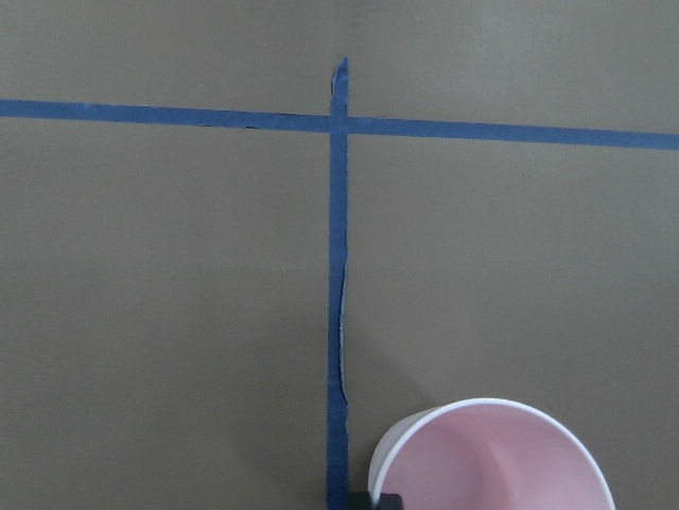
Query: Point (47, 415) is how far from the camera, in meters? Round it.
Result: Somewhere near 0.22m.
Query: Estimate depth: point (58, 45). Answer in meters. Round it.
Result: Somewhere near 0.26m.
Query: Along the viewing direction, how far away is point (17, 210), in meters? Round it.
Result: Approximately 0.24m.
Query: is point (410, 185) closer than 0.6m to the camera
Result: yes
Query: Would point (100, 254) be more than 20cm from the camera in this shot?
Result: yes
